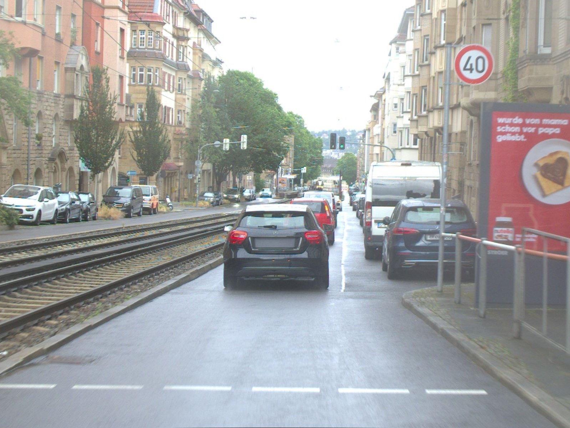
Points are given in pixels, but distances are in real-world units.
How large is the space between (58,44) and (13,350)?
60.4 meters

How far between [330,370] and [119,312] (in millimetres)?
5068

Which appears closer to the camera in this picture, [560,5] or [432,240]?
[432,240]

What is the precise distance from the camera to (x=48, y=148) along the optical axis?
69.2 meters

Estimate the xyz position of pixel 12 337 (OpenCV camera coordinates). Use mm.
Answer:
(-2990, 1350, 13362)

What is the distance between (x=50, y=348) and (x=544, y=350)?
4.63 m

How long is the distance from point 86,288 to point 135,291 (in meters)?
1.91

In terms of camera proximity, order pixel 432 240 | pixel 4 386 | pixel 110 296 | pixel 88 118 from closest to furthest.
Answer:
1. pixel 4 386
2. pixel 110 296
3. pixel 432 240
4. pixel 88 118

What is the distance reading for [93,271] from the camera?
76.8ft

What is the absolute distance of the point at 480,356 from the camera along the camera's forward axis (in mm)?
11077

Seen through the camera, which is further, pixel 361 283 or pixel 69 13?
pixel 69 13

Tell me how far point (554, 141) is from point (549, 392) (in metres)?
6.74

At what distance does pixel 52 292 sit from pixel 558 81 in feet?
60.1

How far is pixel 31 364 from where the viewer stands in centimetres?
1088

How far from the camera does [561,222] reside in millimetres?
15237

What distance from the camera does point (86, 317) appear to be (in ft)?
47.9

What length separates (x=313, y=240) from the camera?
64.3 ft

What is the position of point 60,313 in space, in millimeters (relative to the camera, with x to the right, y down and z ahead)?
(-2856, 1253, 15484)

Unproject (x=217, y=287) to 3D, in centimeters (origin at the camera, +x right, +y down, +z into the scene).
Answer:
(-110, 119, 1983)

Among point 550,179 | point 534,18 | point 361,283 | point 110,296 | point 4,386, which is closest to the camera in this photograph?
point 4,386

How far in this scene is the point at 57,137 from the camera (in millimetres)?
71221

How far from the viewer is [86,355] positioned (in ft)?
37.9
